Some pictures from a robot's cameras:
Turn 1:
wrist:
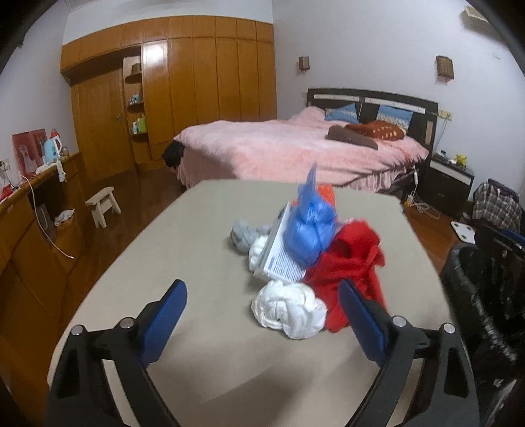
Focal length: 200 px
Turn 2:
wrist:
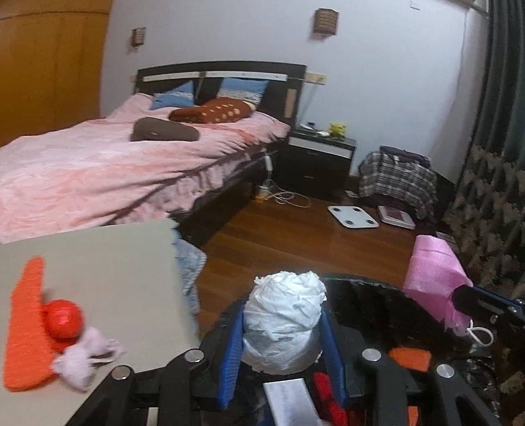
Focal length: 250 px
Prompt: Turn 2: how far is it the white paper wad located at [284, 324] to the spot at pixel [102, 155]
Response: 35.3 in

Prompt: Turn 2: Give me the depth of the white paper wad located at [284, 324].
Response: 3.7 in

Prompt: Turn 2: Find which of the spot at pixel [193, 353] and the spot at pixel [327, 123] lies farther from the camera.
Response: The spot at pixel [327, 123]

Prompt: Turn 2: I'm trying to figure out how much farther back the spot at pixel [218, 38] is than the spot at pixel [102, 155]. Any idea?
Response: 48.1 in

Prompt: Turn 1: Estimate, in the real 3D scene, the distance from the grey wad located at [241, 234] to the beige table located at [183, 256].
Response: 4.2 in

